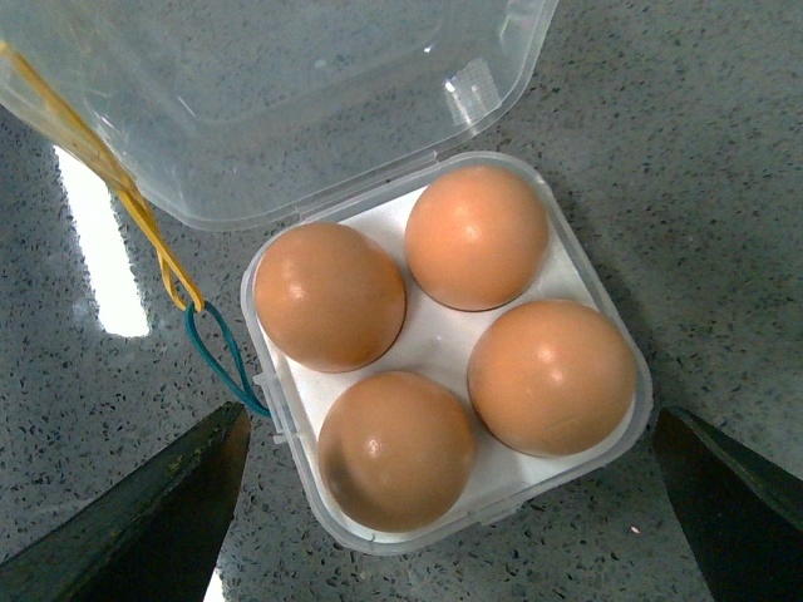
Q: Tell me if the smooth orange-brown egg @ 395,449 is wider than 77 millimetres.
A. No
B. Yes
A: A
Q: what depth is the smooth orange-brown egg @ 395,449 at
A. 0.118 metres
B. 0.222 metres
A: A
